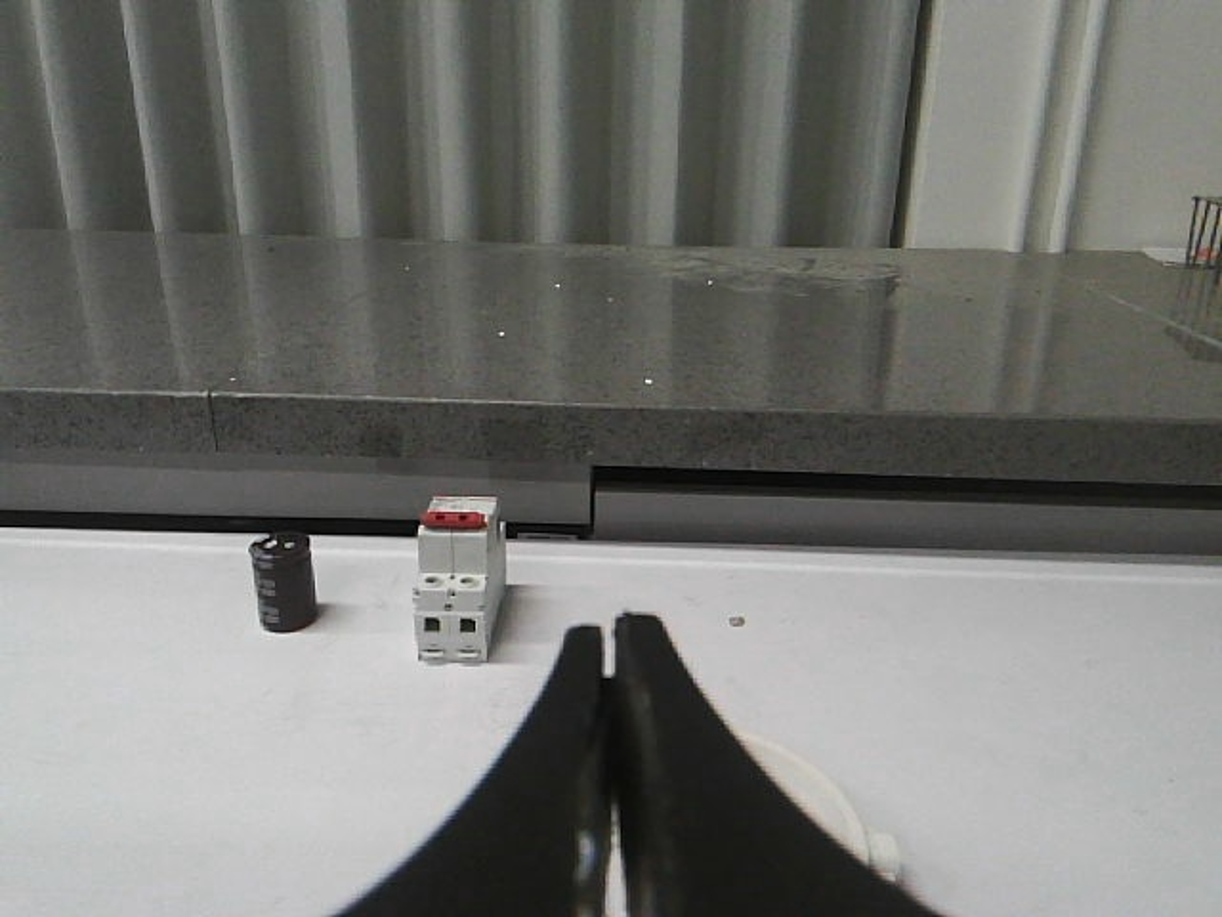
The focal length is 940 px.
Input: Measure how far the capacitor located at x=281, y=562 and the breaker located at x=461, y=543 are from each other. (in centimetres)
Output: 9.6 cm.
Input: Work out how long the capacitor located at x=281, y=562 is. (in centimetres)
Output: 5.2 cm.
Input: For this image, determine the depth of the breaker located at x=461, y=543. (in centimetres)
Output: 46.7 cm.
